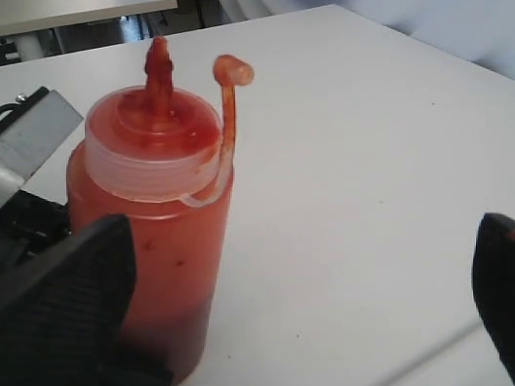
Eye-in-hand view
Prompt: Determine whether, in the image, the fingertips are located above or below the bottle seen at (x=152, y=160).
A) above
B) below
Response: B

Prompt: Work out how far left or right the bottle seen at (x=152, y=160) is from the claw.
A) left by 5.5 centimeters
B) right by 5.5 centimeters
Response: A

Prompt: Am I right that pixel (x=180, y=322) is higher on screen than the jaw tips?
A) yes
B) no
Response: B

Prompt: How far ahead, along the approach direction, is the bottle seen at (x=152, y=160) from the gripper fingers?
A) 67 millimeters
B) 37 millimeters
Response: A

